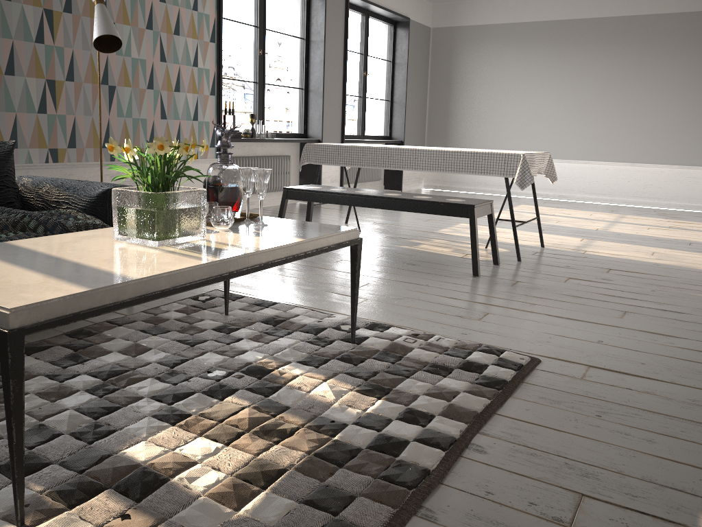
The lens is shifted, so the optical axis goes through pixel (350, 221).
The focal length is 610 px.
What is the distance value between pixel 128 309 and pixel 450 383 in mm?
1650

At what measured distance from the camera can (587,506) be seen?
1493 mm

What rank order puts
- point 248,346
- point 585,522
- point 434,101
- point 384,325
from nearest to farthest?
point 585,522 → point 248,346 → point 384,325 → point 434,101

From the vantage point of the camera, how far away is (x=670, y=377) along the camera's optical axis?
7.61ft

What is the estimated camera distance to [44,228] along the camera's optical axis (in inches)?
105

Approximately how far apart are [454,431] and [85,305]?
3.59 ft

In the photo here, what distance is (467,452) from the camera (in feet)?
5.66

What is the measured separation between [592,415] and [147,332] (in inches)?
69.6

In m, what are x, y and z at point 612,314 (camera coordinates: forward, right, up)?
(3.15, 1.36, -0.48)

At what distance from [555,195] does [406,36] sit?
329 cm

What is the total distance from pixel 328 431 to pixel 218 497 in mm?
414

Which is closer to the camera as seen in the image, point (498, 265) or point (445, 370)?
point (445, 370)

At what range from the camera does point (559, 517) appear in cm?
145

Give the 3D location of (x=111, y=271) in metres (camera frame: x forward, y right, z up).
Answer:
(1.58, -0.63, -0.13)

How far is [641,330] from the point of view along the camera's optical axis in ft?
9.51

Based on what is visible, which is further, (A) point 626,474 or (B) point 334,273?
(B) point 334,273

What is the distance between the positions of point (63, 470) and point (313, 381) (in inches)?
32.9

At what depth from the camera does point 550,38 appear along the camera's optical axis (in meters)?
8.97

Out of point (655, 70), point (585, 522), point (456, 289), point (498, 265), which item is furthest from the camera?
point (655, 70)

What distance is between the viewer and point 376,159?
4.87m

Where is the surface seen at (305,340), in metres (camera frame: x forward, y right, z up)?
(2.54, -0.19, -0.50)

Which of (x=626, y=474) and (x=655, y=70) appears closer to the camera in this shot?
(x=626, y=474)

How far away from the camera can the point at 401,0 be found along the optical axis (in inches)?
350
